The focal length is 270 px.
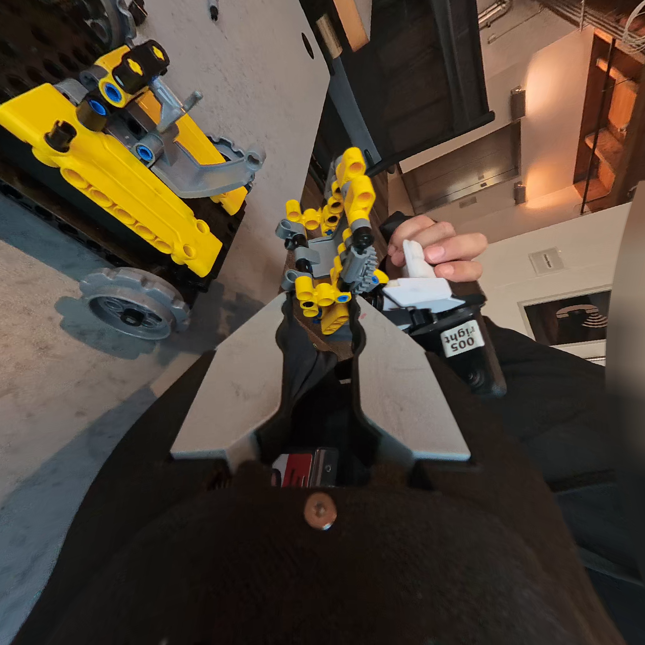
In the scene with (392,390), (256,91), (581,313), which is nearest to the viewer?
(392,390)

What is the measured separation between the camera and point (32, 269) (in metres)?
0.10

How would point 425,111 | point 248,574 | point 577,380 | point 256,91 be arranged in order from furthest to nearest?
point 425,111
point 577,380
point 256,91
point 248,574

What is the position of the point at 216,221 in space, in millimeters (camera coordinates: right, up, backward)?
(-57, 55, -147)

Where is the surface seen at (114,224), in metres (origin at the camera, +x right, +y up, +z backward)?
(-0.085, 0.040, -0.110)

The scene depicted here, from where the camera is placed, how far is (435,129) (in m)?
0.96

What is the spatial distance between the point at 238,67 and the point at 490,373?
14.50 inches

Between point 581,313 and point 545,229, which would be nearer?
point 581,313

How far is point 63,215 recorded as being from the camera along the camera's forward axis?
0.10m

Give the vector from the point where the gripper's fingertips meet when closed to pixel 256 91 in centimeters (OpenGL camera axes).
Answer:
(-6.6, 21.7, -11.9)

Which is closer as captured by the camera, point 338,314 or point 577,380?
point 338,314

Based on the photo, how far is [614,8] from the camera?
10.455 feet

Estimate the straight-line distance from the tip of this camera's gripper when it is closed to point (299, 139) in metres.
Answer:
0.28

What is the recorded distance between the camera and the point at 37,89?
8.0 cm

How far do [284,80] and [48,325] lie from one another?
38.5cm

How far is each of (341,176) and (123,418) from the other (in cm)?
13.7

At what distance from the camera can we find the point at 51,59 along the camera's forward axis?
94mm

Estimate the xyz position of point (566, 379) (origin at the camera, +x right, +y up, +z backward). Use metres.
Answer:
(0.283, -0.066, -0.315)

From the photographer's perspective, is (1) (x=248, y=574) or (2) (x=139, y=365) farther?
(2) (x=139, y=365)

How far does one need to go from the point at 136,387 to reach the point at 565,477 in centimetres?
35.3

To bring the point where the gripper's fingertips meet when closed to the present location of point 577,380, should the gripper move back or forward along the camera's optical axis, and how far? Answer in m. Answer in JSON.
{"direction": "forward", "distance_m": 0.158}

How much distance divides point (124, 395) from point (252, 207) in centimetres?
16.8

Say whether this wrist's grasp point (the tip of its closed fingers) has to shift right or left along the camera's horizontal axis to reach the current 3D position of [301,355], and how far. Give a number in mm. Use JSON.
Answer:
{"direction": "left", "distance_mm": 30}

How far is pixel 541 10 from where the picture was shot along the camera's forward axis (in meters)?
4.34

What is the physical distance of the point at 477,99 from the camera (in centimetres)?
85.2

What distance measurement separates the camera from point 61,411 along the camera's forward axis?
101 mm

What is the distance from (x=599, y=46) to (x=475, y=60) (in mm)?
5516
